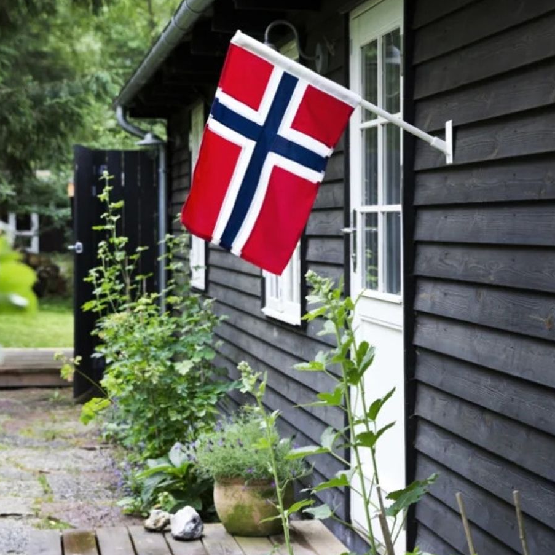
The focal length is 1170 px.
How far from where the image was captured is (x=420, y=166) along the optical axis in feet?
14.1

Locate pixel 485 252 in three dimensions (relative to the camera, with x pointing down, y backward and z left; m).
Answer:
(-0.08, -3.65, -0.65)

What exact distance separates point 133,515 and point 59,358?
13.0 feet

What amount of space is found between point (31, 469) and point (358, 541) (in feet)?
11.3

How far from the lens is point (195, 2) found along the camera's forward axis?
19.3 ft

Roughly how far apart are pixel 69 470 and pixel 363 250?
3550 mm

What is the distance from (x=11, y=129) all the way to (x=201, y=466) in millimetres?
10799

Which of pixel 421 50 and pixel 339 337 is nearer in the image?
pixel 339 337

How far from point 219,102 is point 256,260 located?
52cm

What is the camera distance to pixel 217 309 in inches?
360

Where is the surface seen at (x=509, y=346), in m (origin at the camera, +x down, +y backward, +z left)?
(0.21, -3.46, -0.69)

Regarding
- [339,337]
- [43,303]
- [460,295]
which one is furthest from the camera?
[43,303]

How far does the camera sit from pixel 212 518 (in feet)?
19.9

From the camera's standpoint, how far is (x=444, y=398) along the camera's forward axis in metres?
4.05

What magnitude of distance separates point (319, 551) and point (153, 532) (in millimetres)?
914

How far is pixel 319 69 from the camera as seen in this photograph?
581cm

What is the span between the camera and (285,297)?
681cm

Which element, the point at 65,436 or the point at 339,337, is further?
the point at 65,436

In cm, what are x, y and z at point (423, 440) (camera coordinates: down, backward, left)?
(60, -427, -53)

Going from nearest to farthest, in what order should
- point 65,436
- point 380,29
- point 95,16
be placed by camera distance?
1. point 380,29
2. point 65,436
3. point 95,16

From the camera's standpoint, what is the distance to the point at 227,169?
3.81 m

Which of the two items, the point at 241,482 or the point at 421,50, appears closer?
the point at 421,50

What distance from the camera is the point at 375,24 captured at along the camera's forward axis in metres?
4.94
